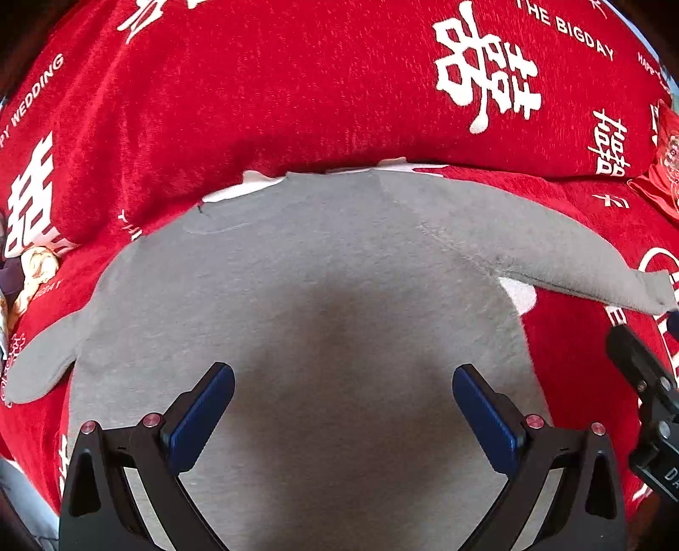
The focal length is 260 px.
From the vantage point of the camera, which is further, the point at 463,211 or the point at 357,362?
the point at 463,211

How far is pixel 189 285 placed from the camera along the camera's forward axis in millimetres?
212

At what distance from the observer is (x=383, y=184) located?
270 millimetres

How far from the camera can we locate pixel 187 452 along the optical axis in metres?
0.062

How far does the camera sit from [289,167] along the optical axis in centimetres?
30.0

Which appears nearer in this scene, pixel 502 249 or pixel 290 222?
pixel 502 249

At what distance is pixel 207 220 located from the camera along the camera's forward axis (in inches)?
11.16

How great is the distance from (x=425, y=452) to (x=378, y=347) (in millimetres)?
68

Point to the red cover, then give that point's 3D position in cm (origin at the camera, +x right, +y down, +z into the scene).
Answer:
(255, 106), at (-9.6, -20.3, 22.7)

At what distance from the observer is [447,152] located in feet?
0.965

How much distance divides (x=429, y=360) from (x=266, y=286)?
0.130 m

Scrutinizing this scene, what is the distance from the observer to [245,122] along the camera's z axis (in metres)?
0.236

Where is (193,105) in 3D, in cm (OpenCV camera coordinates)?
(-17.5, -21.7, 21.5)

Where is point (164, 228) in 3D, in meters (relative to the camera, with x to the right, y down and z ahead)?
(-0.245, -0.084, 0.294)

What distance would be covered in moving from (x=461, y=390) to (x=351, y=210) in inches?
7.71

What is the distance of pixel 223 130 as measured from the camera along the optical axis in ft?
0.784

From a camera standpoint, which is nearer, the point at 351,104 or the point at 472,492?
the point at 472,492

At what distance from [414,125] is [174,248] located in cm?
31.4
